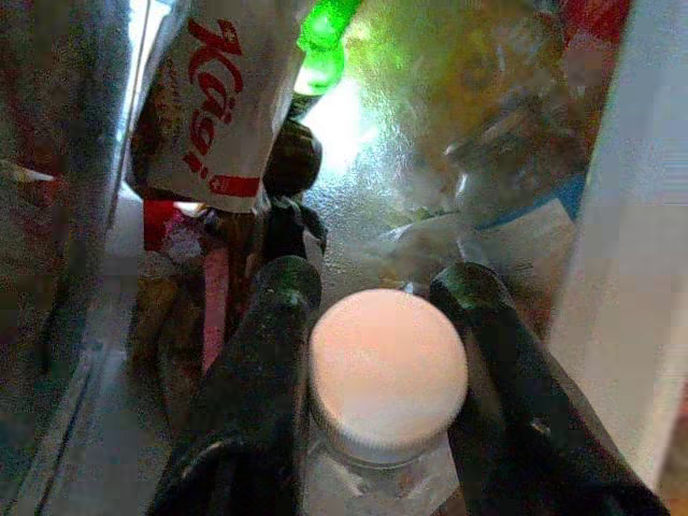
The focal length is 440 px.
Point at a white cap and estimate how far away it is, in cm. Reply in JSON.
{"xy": [388, 355], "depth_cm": 7.4}
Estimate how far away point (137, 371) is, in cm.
42.4
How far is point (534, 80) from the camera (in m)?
0.239
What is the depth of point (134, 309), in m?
0.398
